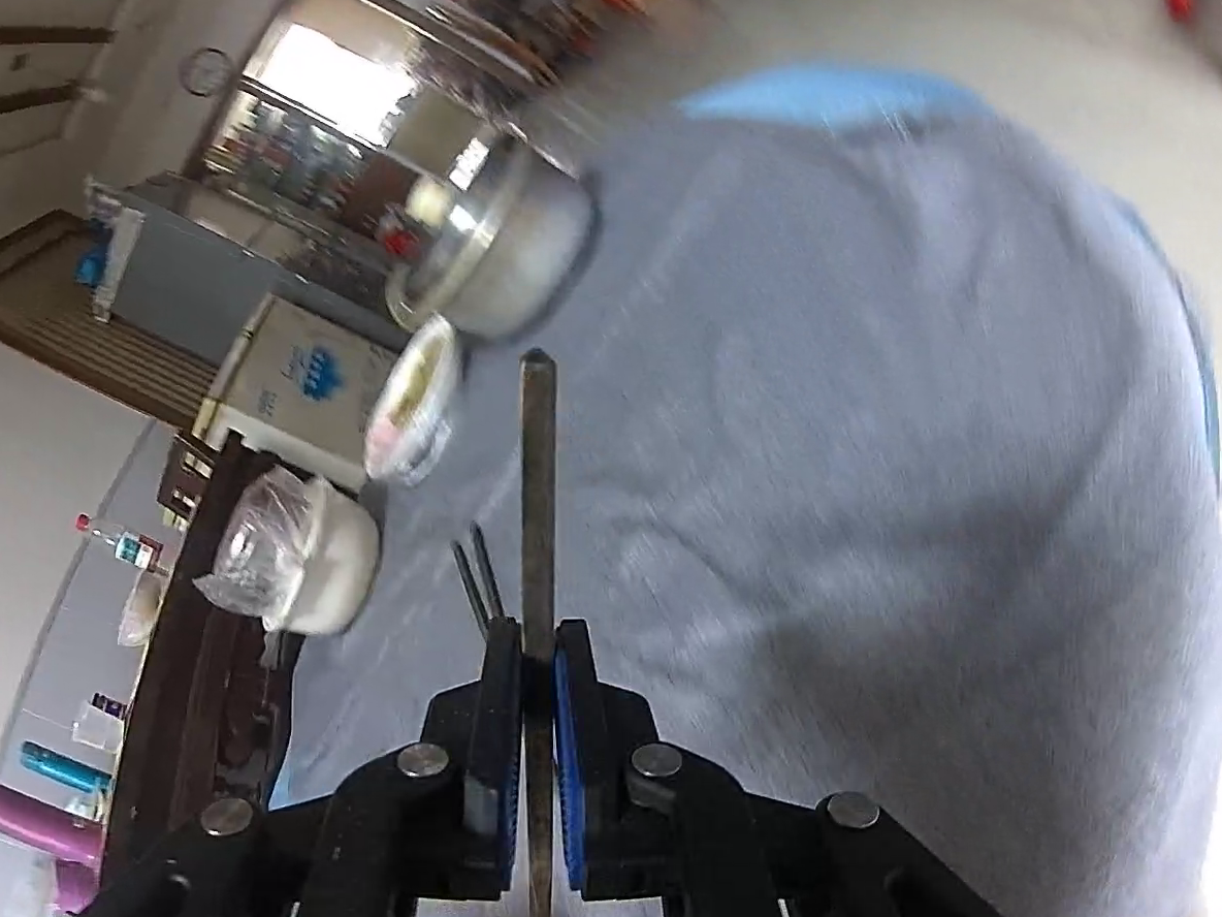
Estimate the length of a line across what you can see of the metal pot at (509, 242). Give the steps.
True span ≈ 11.1 cm
Edges: (446, 218), (549, 301)
Span in pixels = sqrt((549 - 446)^2 + (301 - 218)^2) = 132 px
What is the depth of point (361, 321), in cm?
288.0
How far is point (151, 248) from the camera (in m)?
2.531
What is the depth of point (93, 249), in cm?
249.1
